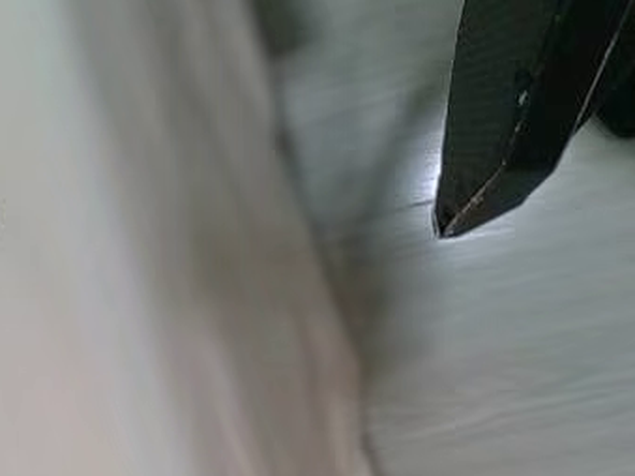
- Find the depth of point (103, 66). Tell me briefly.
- 23.1 cm or so.
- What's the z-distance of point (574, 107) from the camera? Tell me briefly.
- Roughly 8.0 cm from the viewpoint.
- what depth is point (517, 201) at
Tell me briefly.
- Roughly 10.0 cm.
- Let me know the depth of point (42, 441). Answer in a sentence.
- It's about 24.0 cm away.
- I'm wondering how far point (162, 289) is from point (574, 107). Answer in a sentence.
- I'd say 17.7 cm.
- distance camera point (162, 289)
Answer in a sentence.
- It's 23.8 cm away.
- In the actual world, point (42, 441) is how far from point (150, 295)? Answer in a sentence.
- It comes to 6.2 cm.
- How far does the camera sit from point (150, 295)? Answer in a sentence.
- I'd say 23.7 cm.
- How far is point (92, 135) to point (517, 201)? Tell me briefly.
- approx 16.3 cm
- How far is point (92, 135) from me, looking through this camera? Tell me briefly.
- 23.1 cm, roughly.
